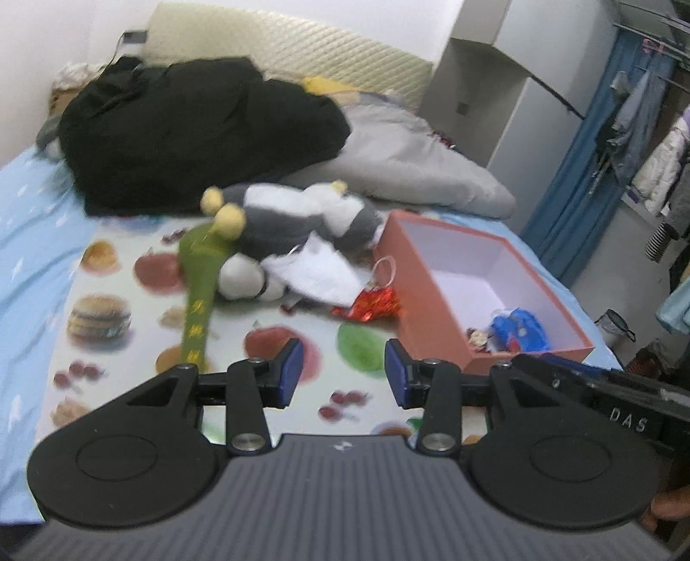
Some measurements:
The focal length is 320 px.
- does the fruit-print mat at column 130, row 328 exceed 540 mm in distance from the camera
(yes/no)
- No
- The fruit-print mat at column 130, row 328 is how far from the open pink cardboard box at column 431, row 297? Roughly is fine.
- Around 404 mm
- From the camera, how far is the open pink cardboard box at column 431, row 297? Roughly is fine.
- Around 426 mm
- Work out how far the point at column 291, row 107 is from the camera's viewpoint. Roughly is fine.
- Around 612 mm
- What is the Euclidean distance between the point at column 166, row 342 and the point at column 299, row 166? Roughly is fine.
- Around 455 mm
